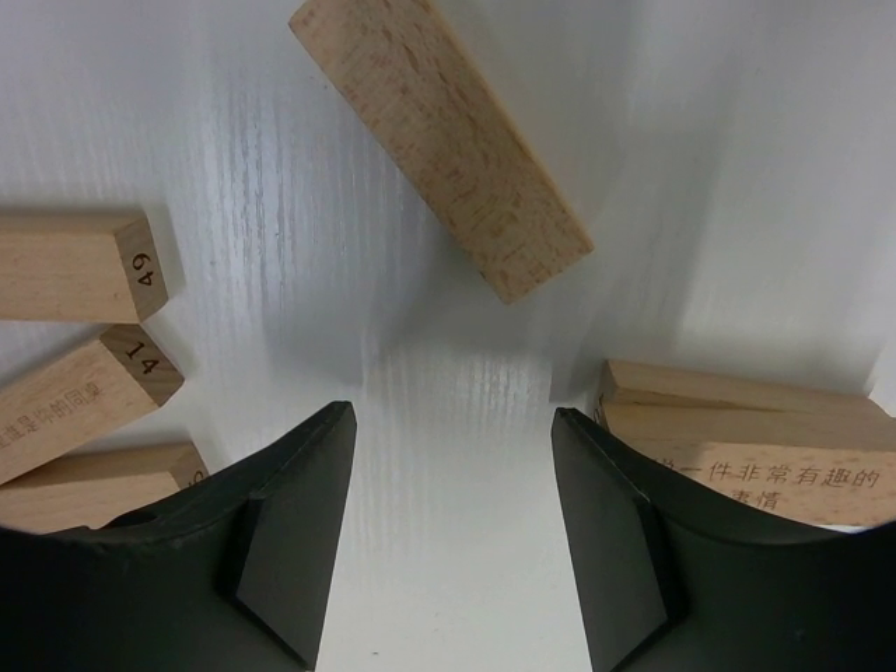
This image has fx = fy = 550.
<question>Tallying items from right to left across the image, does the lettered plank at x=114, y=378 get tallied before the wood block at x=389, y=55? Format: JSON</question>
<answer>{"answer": "no"}</answer>
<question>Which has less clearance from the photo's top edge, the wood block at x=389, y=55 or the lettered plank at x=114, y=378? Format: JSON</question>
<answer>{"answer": "the wood block"}</answer>
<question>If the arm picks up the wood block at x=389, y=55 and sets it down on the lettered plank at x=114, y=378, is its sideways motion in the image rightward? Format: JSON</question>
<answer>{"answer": "no"}</answer>
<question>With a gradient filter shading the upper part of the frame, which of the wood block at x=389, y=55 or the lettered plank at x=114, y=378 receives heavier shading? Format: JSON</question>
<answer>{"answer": "the wood block"}</answer>
